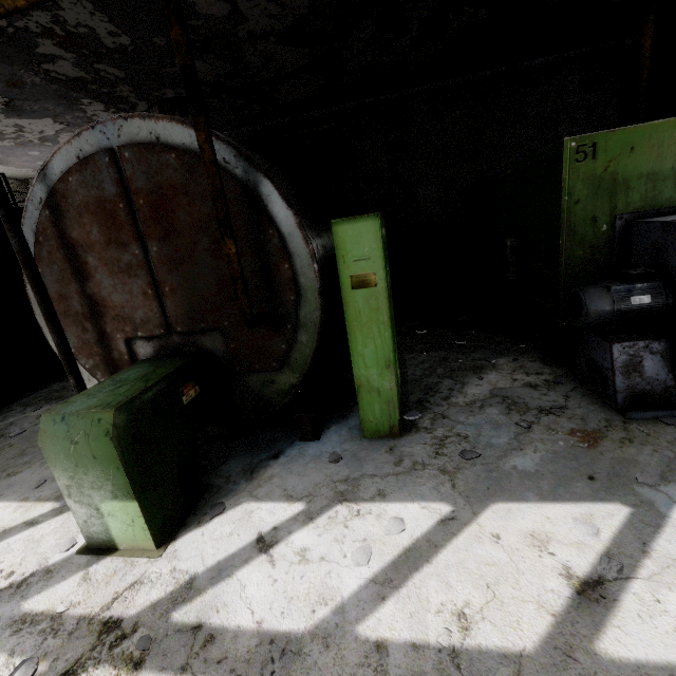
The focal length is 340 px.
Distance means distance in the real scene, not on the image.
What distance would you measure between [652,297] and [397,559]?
371 centimetres

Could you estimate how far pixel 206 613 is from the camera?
2340 mm

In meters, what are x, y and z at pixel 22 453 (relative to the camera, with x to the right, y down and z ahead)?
(-4.57, 1.68, 4.90)

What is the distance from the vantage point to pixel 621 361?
371 centimetres

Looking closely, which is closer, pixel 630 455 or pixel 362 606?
pixel 362 606

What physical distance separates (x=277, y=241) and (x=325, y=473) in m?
2.42

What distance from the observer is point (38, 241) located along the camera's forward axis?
12.4 ft

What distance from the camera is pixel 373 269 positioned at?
11.0 feet

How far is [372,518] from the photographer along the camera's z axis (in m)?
2.89

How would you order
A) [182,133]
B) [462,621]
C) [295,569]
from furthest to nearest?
1. [182,133]
2. [295,569]
3. [462,621]

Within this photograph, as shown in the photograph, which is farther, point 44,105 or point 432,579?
point 44,105

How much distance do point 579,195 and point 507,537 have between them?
4012 mm

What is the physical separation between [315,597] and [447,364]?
4.04m

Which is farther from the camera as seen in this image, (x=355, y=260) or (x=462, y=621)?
(x=355, y=260)

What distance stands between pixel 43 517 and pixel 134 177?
3.63 m

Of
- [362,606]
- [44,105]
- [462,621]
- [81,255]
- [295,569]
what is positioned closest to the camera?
[462,621]

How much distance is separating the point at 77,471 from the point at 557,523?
3.80m

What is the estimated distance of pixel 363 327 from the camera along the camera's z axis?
3.57 m

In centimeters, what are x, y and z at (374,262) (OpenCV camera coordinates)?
(36, -74, 333)

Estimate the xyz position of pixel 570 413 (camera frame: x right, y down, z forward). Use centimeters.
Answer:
(266, 86, 386)

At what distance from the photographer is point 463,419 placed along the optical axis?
4055mm

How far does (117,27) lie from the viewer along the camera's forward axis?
270 inches

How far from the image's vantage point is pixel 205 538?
116 inches
